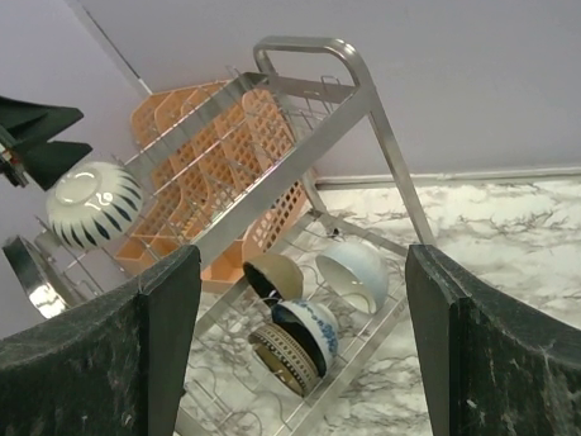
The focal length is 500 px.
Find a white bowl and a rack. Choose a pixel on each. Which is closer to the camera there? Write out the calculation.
White bowl: pixel (94, 202), depth ≈ 55.5 cm
Rack: pixel (238, 416), depth ≈ 74.2 cm
Compare the depths: 55.5 < 74.2
Closer: white bowl
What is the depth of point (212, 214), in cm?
105.4
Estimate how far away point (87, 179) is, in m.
0.57
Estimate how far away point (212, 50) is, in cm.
96.7
